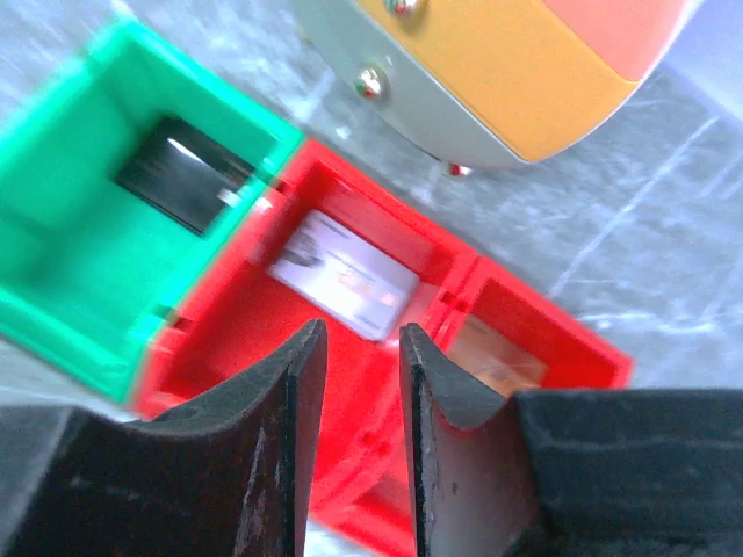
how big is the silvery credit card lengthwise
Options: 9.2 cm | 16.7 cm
9.2 cm
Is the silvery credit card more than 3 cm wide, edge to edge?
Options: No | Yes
Yes
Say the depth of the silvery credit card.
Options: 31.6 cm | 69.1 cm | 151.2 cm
31.6 cm
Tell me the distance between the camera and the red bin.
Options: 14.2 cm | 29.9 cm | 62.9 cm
29.9 cm
